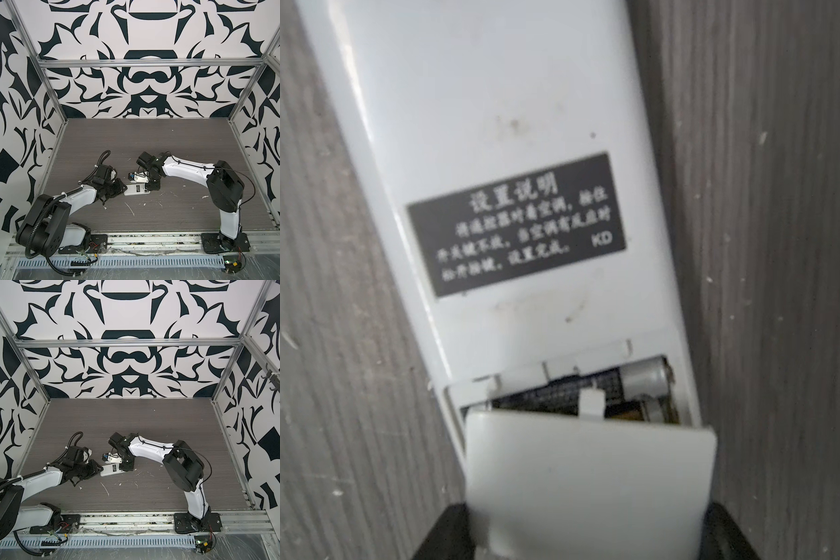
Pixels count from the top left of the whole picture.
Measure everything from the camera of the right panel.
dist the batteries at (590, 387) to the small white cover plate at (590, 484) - 0.017 meters
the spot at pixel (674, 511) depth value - 0.084 meters
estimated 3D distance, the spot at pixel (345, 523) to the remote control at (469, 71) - 0.115 meters
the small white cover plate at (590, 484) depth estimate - 0.085 meters
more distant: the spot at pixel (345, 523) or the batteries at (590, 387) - the spot at pixel (345, 523)
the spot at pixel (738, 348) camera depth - 0.110 meters
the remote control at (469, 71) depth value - 0.076 meters
